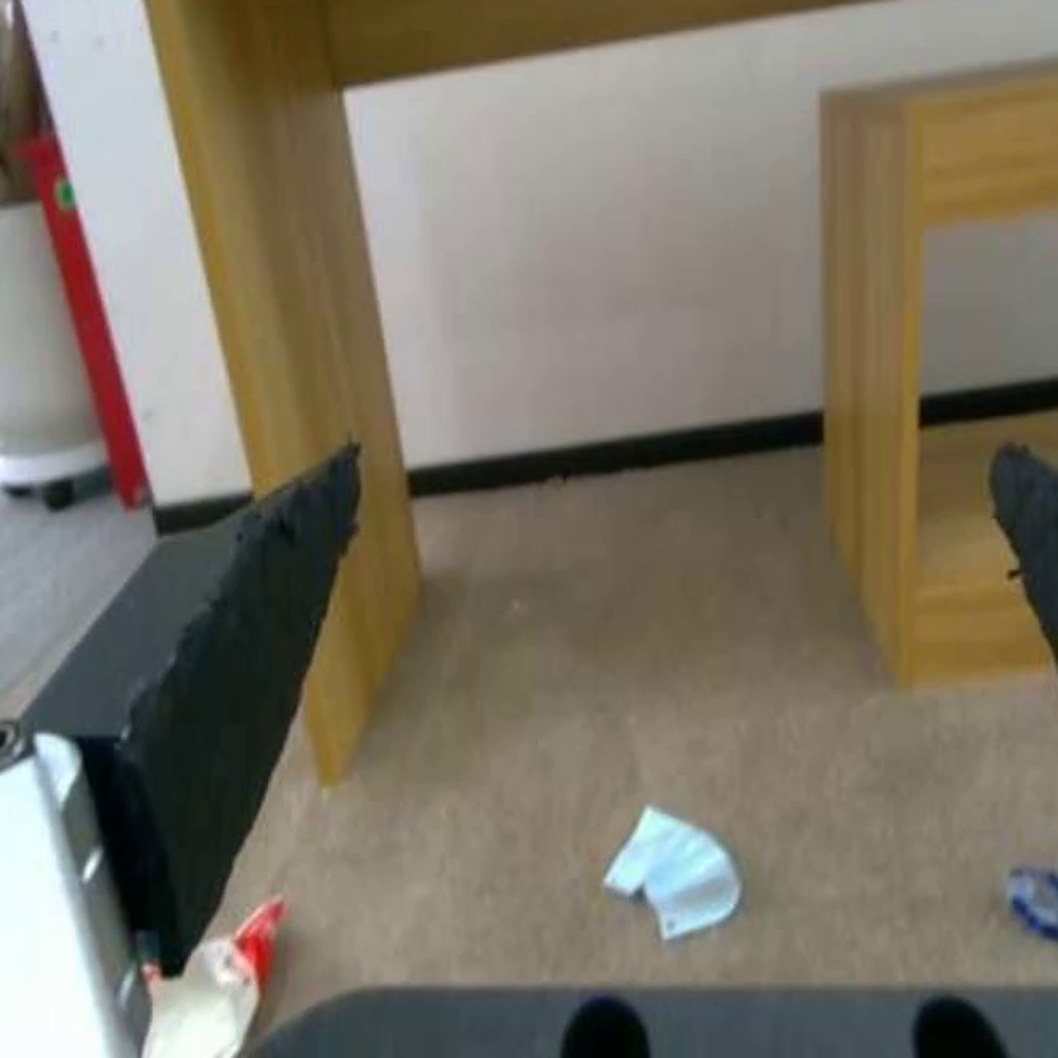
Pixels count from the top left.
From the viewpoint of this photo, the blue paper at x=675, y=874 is 68.6 centimetres away.
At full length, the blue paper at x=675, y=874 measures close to 11.1 centimetres.
